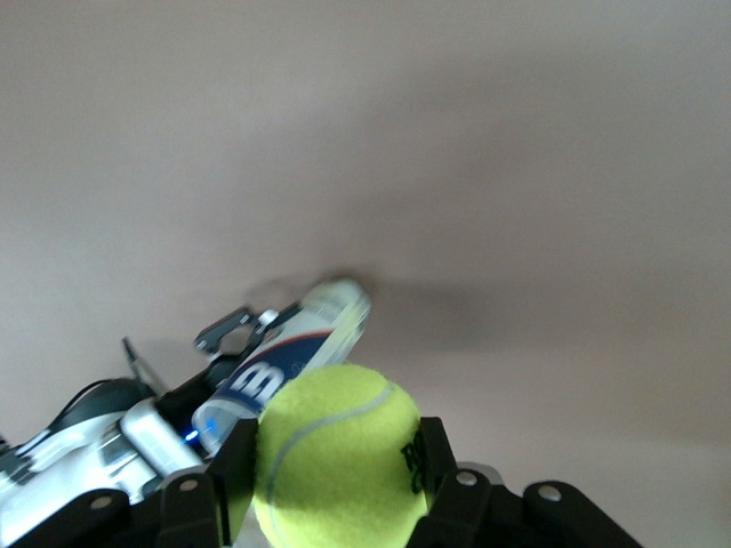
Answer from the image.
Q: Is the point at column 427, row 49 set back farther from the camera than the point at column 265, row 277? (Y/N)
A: N
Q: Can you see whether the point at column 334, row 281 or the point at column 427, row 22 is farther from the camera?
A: the point at column 334, row 281
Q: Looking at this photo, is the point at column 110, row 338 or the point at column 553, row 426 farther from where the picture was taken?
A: the point at column 110, row 338
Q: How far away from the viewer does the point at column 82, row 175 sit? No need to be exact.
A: around 588 millimeters
